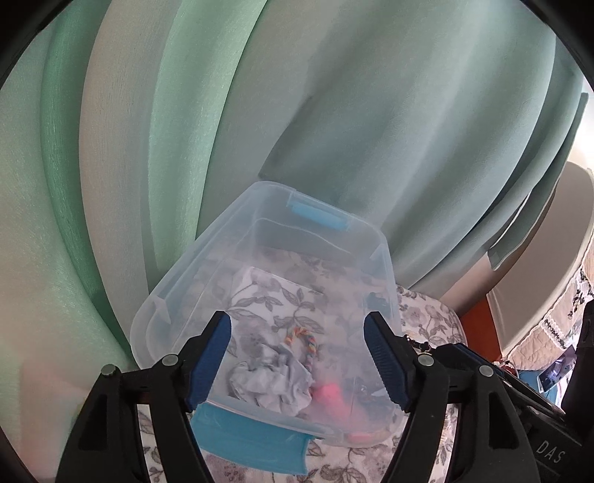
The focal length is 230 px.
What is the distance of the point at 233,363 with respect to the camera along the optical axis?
26.3cm

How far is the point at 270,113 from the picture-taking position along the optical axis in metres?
0.24

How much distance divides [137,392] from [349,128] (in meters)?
0.32

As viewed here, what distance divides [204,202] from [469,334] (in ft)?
2.19

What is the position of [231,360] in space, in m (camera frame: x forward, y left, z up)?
(0.265, 0.084, -0.137)

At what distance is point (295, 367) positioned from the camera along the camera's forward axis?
272 mm

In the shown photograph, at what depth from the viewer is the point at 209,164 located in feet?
0.89

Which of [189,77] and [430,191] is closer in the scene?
[189,77]

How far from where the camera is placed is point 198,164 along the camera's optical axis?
0.828ft

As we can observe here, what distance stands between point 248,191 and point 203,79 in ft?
0.49

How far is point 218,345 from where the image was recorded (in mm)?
94

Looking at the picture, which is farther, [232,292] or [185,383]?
[232,292]

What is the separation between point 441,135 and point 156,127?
37.4 centimetres

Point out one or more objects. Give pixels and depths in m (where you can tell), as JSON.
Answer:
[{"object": "crumpled grey cloth", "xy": [271, 382], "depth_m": 0.245}, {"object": "rainbow braided cord", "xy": [304, 338]}]

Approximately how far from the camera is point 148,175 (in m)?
0.21

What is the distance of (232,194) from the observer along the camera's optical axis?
1.028 feet

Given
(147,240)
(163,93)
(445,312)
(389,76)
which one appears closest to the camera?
(163,93)

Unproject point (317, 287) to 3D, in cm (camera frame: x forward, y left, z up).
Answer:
(40.7, -3.8, -5.8)
